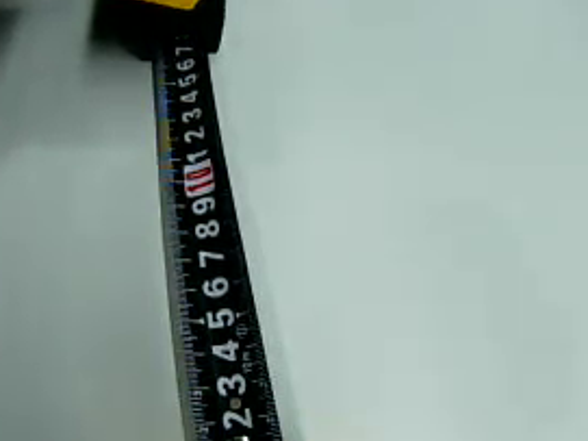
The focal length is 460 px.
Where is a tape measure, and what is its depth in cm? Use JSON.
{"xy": [224, 372], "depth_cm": 11.7}
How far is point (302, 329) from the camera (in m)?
0.148
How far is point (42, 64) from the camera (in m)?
0.204
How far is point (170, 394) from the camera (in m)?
0.138
